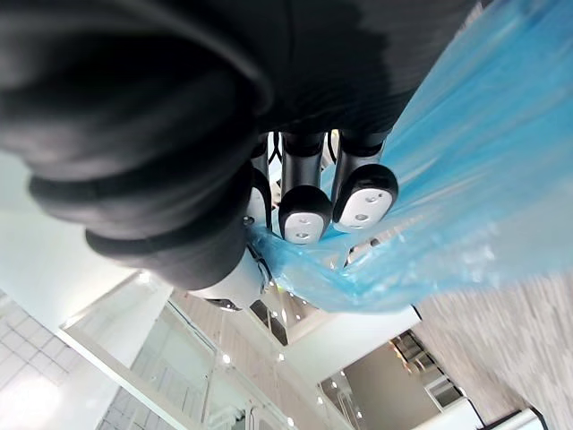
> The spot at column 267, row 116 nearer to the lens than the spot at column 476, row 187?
Yes.
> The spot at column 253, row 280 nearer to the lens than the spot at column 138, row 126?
No.
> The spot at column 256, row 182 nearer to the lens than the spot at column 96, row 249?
No.
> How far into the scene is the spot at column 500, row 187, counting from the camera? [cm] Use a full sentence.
The distance from the camera to the spot at column 500, row 187 comes out to 15.3 cm.
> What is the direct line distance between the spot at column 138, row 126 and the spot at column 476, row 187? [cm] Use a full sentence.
Taking depth into account, the spot at column 138, row 126 and the spot at column 476, row 187 are 17.2 cm apart.
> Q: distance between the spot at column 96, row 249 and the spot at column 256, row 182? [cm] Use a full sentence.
The real-world distance between the spot at column 96, row 249 and the spot at column 256, row 182 is approximately 5.7 cm.
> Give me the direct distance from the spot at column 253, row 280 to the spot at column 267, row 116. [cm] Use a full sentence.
The actual distance between the spot at column 253, row 280 and the spot at column 267, row 116 is close to 6.3 cm.
